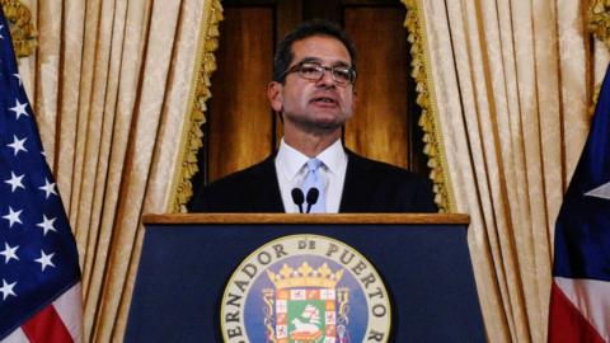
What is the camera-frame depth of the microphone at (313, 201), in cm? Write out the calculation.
Edge pixels: (315, 187), (308, 213)
Real size parallel to the image plane ≈ 6.2 cm
Size in pixels = √((315 − 308)² + (213 − 187)²) = 27 px
Focal length ≈ 1010 px
Depth = focal length × real size / size in pixels = 1010 × 6.2 / 27 = 231.9 cm
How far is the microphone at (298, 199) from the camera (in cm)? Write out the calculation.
Edge pixels: (295, 187), (302, 213)
Real size parallel to the image plane ≈ 6.1 cm
Size in pixels = √((302 − 295)² + (213 − 187)²) = 27 px
Depth = focal length × real size / size in pixels = 1010 × 6.1 / 27 = 228.2 cm
